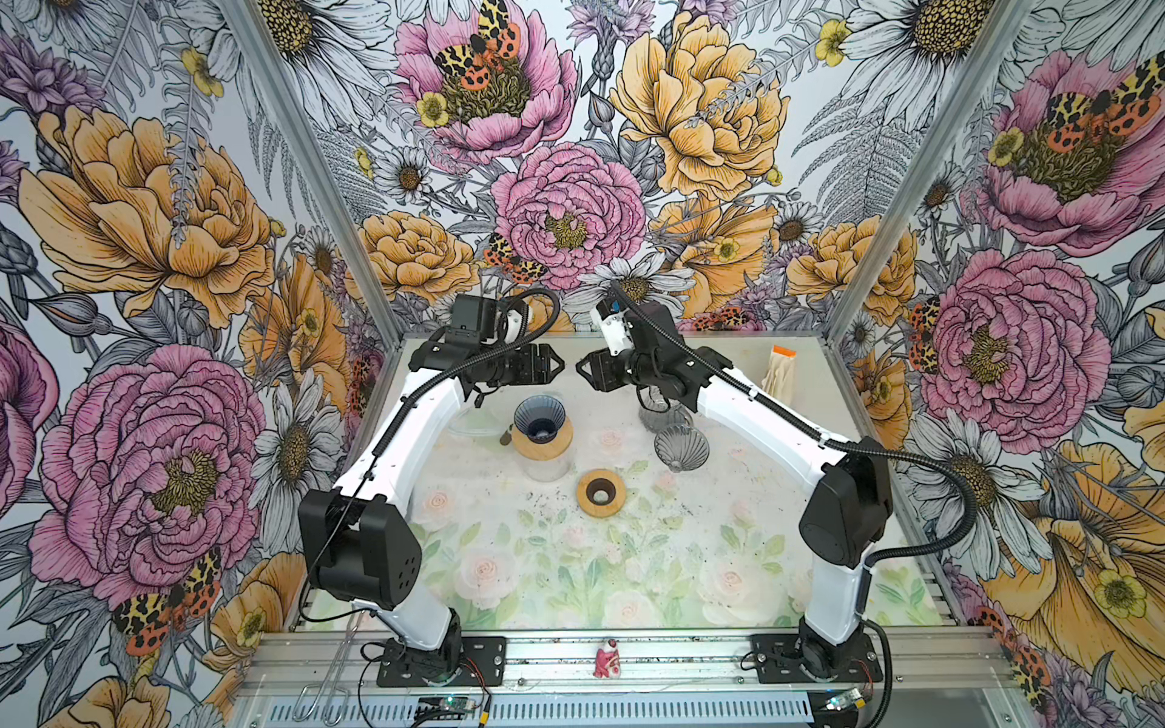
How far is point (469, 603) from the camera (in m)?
0.813
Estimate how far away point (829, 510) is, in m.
0.487
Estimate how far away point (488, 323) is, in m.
0.669
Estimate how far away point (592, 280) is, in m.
1.152
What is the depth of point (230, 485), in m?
0.716
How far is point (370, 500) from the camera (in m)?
0.449
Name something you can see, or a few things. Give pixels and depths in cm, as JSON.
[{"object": "grey ribbed glass dripper", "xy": [682, 448], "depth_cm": 97.6}]
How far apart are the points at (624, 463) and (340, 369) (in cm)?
65.8
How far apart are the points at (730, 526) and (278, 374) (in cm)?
88.9
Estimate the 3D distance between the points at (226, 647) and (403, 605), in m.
0.420
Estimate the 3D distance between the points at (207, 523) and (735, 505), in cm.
88.8
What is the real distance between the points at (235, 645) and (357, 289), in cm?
73.9
